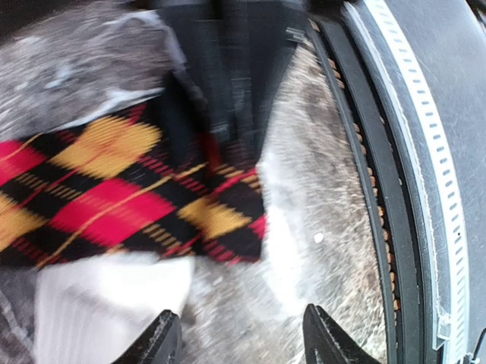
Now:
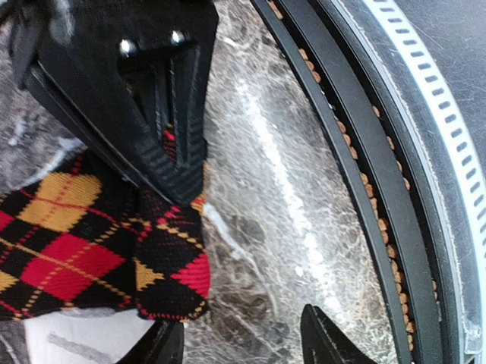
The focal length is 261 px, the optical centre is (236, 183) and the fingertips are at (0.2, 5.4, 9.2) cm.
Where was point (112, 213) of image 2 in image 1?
[169, 162]
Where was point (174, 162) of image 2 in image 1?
[251, 125]
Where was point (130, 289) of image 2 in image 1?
[186, 237]
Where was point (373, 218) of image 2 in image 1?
[375, 204]
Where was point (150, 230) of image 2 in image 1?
[233, 182]
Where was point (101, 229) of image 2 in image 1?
[155, 177]
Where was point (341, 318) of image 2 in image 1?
[346, 285]
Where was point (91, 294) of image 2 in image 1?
[134, 241]
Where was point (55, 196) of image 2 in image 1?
[105, 140]
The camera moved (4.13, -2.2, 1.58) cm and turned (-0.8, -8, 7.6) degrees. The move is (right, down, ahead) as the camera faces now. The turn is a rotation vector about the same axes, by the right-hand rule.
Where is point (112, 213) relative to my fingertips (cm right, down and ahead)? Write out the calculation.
Match in image 1: (169, 162)
Lens distortion: too large to triangulate
Depth by eye ≈ 11.3 cm
Right of the camera ≈ -5.9 cm
Down from the camera ≈ 1.4 cm
From the fingertips = (right, down, depth) - fingertips = (-5.9, 1.4, 11.3) - (0.2, 5.4, 9.2) = (-6.1, -4.0, 2.1) cm
Between the fingers? no
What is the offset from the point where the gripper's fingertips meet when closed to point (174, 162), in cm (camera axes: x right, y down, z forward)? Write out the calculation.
Match in image 1: (251, 125)
Lens distortion: small
With the camera's turn undone = (251, 125) rotated by (0.8, 8, -7.6) degrees = (280, 116)
Shift in x = 280 - 174 = 106 px
Pixels from centre = 280 - 236 = 44 px
Depth = (focal length · move right - pixels from centre · move ahead) / shift = (261 · 4.13 - 44 · 1.58) / 106 = (1077.93 - 69.52) / 106 = 1008.41 / 106 = 9.5 cm
Right of the camera = (x - centre x) · depth / focal length = (174 - 236) · 9.5 / 261 = -2.3 cm
Down from the camera = (y - centre y) · depth / focal length = (162 - 183) · 9.5 / 261 = -0.8 cm
From the fingertips = (right, down, depth) - fingertips = (-2.3, -0.8, 9.5) - (0.2, 5.4, 9.2) = (-2.5, -6.2, 0.3) cm
Between the fingers? no
